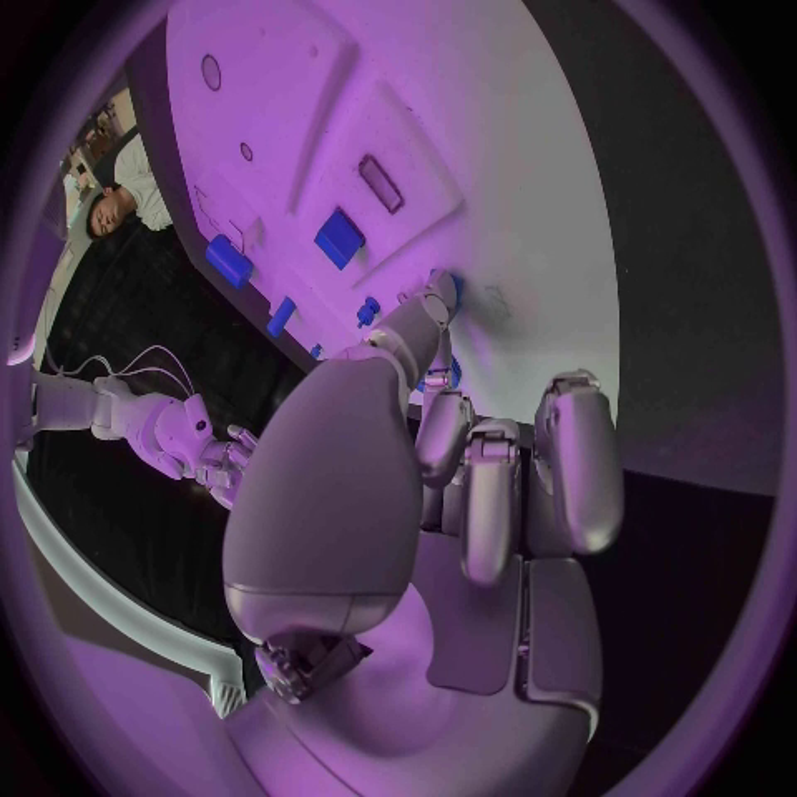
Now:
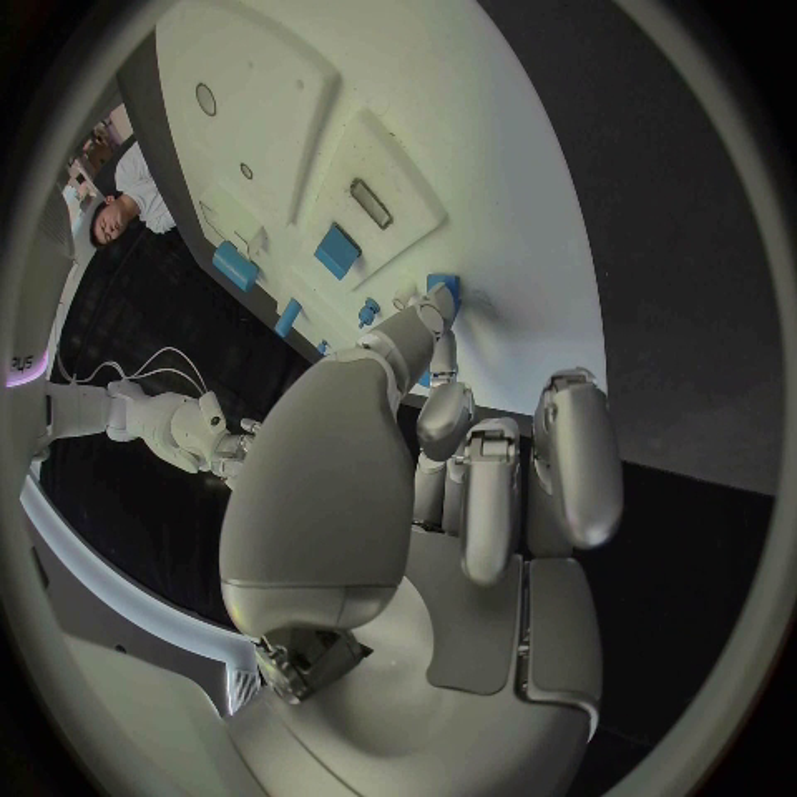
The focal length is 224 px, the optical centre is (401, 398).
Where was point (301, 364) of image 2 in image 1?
[293, 370]
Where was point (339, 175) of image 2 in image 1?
[348, 152]
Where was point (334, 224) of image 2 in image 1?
[338, 209]
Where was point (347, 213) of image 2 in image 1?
[353, 195]
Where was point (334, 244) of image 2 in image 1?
[336, 231]
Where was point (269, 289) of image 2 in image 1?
[262, 288]
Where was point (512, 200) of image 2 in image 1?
[533, 187]
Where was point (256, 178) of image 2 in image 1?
[256, 159]
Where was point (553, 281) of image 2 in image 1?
[571, 276]
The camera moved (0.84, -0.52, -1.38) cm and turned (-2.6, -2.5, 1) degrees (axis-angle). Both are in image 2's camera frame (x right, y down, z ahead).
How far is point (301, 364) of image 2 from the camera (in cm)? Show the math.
Same point in image 1: (293, 370)
Lens distortion: too large to triangulate
Depth by eye ≈ 132.5 cm
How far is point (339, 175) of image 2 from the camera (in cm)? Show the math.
Same point in image 1: (348, 152)
Lens distortion: too large to triangulate
Depth by eye ≈ 9.1 cm
